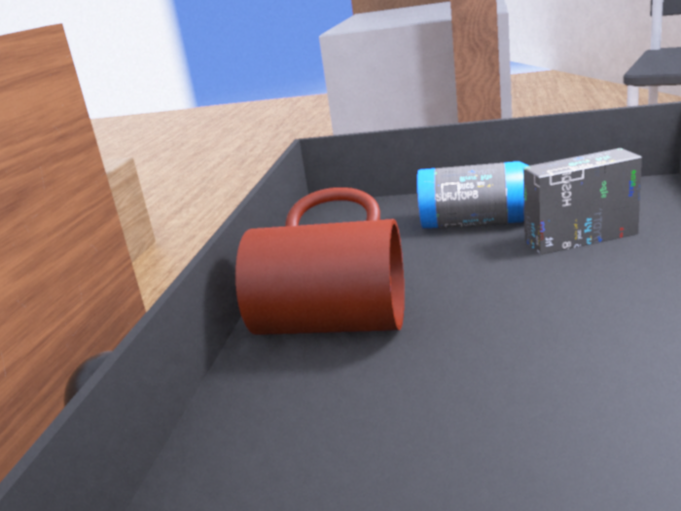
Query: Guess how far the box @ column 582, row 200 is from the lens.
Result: Somewhere near 0.551 metres.
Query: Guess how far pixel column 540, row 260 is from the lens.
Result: Somewhere near 0.554 metres.
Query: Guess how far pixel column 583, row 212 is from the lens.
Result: Somewhere near 0.555 metres.
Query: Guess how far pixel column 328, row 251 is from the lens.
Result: Somewhere near 0.452 metres.
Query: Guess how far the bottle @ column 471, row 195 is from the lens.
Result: Somewhere near 0.608 metres.
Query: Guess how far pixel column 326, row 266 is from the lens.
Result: Somewhere near 0.449 metres.
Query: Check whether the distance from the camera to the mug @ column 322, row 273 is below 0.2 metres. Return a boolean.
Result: False
